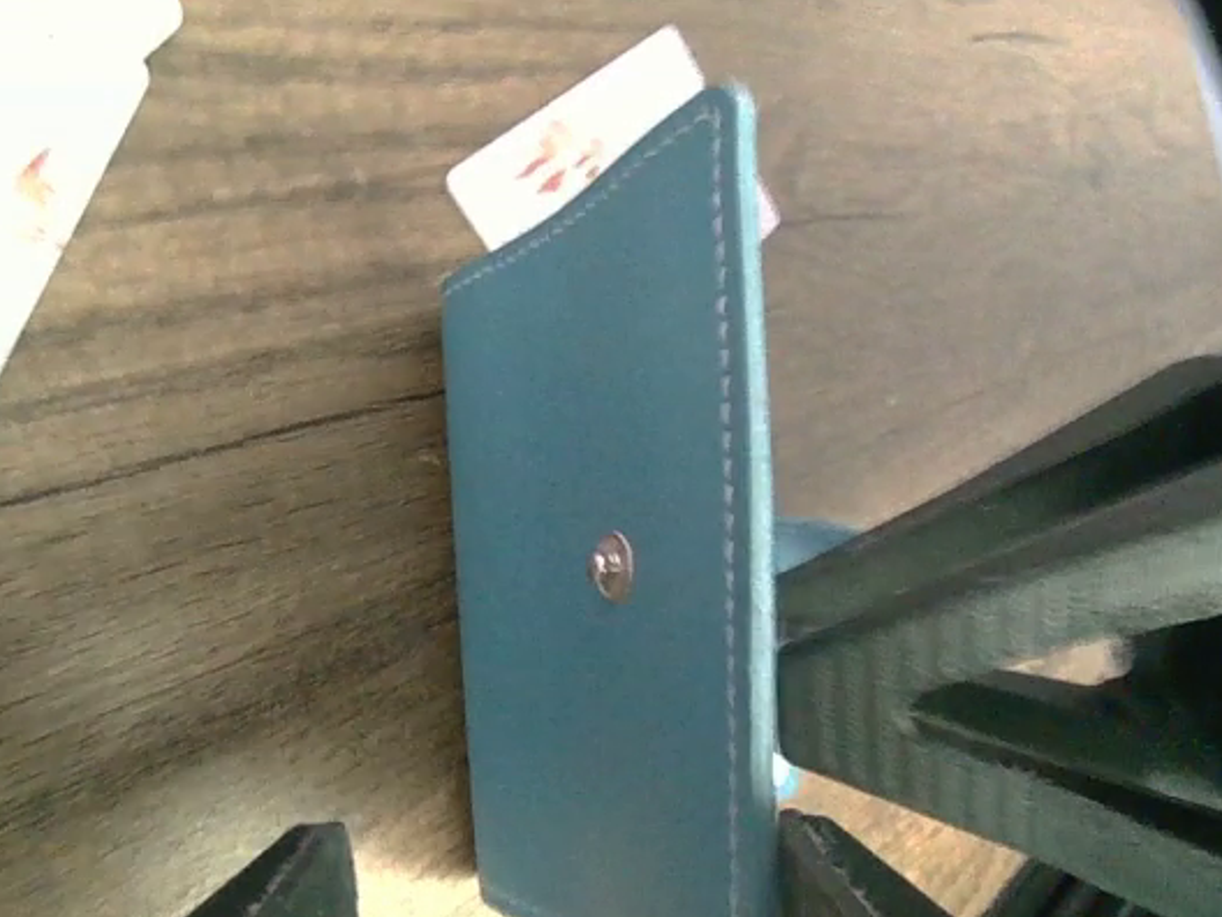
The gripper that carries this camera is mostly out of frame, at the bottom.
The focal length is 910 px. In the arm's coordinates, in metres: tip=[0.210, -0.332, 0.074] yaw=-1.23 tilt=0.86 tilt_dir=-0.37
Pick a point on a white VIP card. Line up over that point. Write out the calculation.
White VIP card: pixel (526, 177)
Spot straight below the gripper: (326, 818)
Gap right in the picture ~ 0.036 m
Gap up in the picture ~ 0.123 m
Picture right, in the arm's axes = (cos(yaw), sin(yaw)) = (cos(-1.23), sin(-1.23)) = (0.334, -0.942)
Picture up, in the arm's axes = (-sin(yaw), cos(yaw)) = (0.942, 0.334)
Move = gap right * picture right + gap up * picture up = 0.036 * (0.334, -0.942) + 0.123 * (0.942, 0.334) = (0.128, 0.007) m
New position = tip + move = (0.210, -0.332) + (0.128, 0.007) = (0.338, -0.325) m
Length of the move = sqrt(0.128**2 + 0.007**2) = 0.128 m
Lined up before the move (within 0.02 m)? 0.128 >= 0.02, so no
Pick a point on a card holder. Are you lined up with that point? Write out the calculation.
Card holder: pixel (607, 406)
Spot straight below the gripper: (326, 818)
Gap right in the picture ~ 0.012 m
Gap up in the picture ~ 0.055 m
Picture right, in the arm's axes = (cos(yaw), sin(yaw)) = (cos(-1.23), sin(-1.23)) = (0.334, -0.942)
Picture up, in the arm's axes = (-sin(yaw), cos(yaw)) = (0.942, 0.334)
Move = gap right * picture right + gap up * picture up = 0.012 * (0.334, -0.942) + 0.055 * (0.942, 0.334) = (0.056, 0.007) m
New position = tip + move = (0.210, -0.332) + (0.056, 0.007) = (0.266, -0.325) m
Length of the move = sqrt(0.056**2 + 0.007**2) = 0.056 m
Lined up (within 0.02 m)? 0.056 >= 0.02, so no
